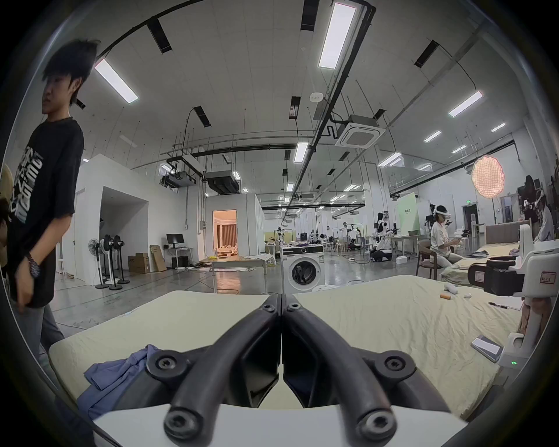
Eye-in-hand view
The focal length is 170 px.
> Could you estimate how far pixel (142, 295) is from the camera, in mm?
2149 mm
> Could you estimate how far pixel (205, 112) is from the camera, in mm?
4535 mm
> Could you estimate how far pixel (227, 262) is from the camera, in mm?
2103 mm
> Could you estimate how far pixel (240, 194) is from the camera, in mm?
7330 mm
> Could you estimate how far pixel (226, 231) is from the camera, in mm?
7484 mm
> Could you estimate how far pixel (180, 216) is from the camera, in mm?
6214 mm
